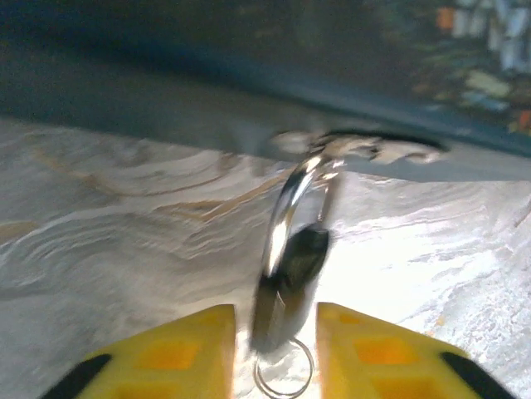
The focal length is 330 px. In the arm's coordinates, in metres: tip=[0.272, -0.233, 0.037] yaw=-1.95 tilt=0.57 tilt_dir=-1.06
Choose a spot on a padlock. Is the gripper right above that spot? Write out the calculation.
Padlock: at (294, 259)
Where the gripper would land: (272, 320)
Error right in the image ~ 0.003 m
Error up in the image ~ 0.019 m
Image right, in the arm's axes = (cos(yaw), sin(yaw)) = (cos(-1.95), sin(-1.95)) = (-0.370, -0.929)
Image up, in the arm's axes = (-sin(yaw), cos(yaw)) = (0.929, -0.370)
Move = error right * image right + error up * image up = 0.003 * (-0.370, -0.929) + 0.019 * (0.929, -0.370) = (0.017, -0.010) m
New position = tip + move = (0.272, -0.233) + (0.017, -0.010) = (0.289, -0.243) m
Length of the move = sqrt(0.017**2 + (-0.010)**2) = 0.01972 m
Lined up (within 0.02 m)? 0.01972 < 0.02, so yes
